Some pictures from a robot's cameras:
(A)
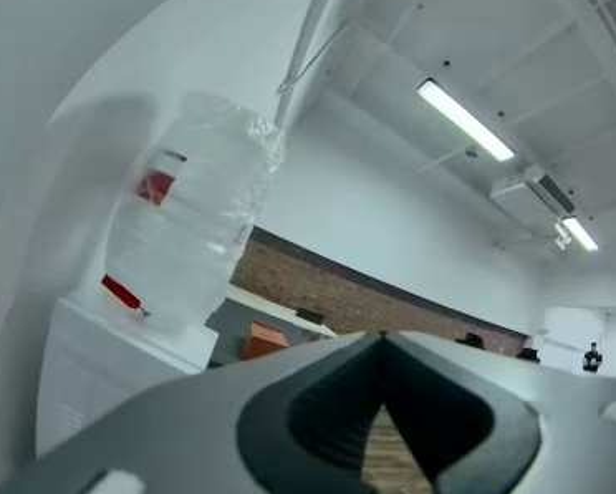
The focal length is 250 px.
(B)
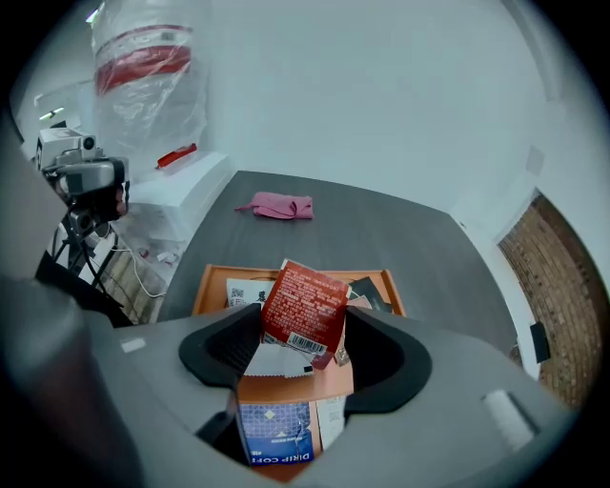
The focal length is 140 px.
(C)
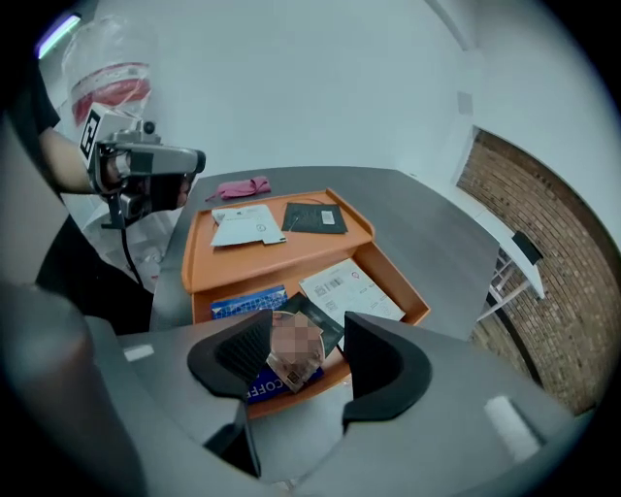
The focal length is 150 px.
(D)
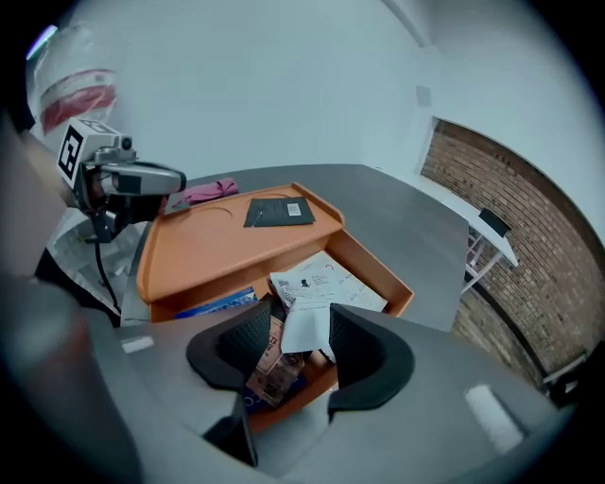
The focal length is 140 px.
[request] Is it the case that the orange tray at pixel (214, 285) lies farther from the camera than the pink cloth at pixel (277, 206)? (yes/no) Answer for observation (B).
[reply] no
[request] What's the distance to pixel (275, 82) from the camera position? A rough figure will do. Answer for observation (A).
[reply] 122 cm
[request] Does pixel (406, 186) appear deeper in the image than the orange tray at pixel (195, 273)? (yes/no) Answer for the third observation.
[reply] yes
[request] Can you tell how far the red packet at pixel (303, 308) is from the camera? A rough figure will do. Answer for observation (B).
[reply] 8 cm
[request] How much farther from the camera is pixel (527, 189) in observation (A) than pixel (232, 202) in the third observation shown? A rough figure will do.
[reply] 153 cm
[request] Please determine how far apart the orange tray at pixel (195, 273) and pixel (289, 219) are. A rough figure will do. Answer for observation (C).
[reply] 13 cm
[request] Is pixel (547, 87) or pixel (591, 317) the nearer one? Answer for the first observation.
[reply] pixel (547, 87)
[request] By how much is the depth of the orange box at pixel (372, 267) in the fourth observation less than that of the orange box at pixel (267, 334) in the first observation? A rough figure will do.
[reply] 74 cm
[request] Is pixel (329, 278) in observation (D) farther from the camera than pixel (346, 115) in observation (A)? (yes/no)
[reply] no
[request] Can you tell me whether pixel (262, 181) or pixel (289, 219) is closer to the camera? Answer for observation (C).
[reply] pixel (289, 219)
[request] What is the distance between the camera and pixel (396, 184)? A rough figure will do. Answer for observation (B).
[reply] 54 cm
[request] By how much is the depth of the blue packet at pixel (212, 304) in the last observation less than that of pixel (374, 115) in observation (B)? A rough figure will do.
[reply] 22 cm
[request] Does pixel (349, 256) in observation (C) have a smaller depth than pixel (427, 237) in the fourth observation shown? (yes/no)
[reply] yes
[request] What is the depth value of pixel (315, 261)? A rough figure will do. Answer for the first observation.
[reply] 281 cm
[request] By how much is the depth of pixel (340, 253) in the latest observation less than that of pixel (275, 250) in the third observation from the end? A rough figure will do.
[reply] 8 cm
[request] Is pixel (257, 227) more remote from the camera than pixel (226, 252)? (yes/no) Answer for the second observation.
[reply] yes
